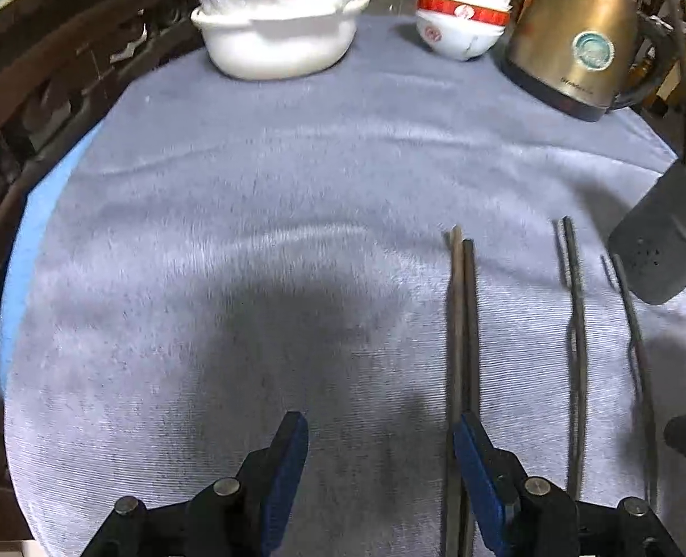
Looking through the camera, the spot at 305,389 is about 157 mm away.
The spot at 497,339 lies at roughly 174 mm from the camera.
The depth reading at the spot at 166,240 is 199 mm.
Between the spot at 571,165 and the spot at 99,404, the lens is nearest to the spot at 99,404.
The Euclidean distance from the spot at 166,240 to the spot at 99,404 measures 105 mm.
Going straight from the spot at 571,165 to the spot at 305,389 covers 307 mm.
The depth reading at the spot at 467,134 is 274 mm.
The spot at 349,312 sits 178 mm from the camera.
